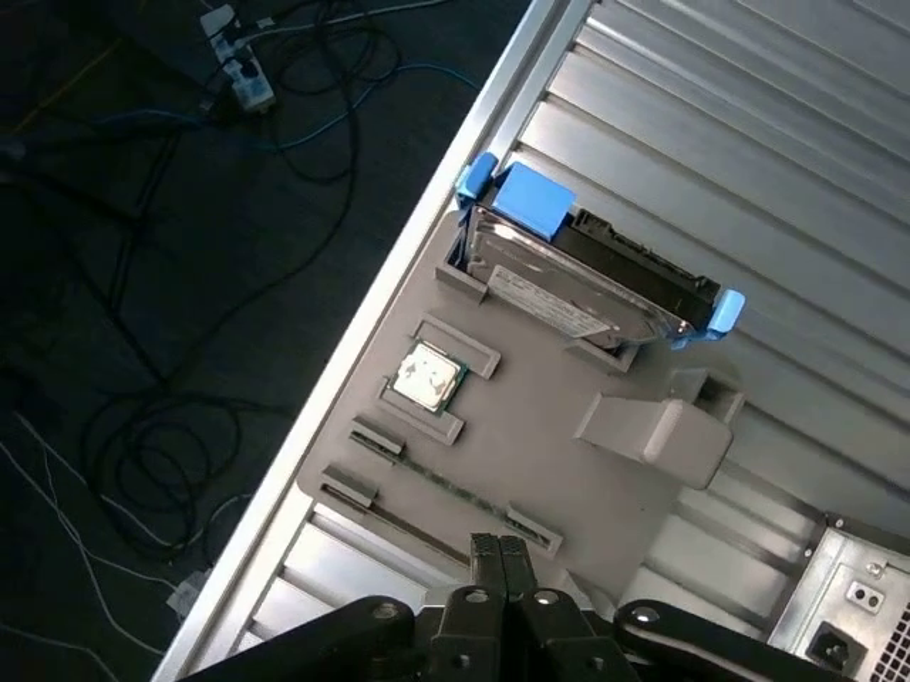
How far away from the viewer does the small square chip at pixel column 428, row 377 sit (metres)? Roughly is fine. 0.35 m, roughly.
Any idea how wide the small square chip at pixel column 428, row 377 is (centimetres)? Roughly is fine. 4 cm, roughly.
